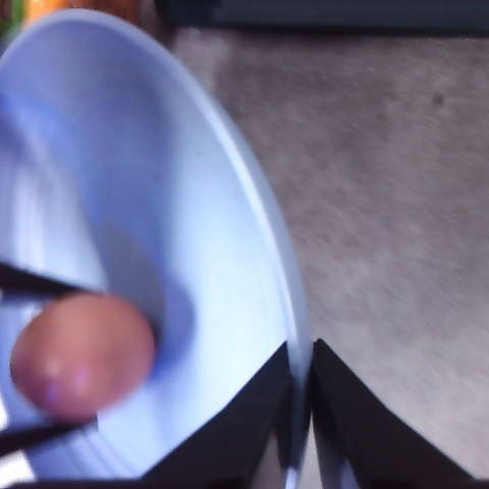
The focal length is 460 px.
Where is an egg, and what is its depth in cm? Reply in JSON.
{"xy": [82, 357], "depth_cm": 15.6}
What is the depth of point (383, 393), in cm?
22.9
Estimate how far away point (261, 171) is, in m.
0.102
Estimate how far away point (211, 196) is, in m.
0.139
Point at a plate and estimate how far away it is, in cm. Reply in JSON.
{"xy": [120, 173], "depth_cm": 16.9}
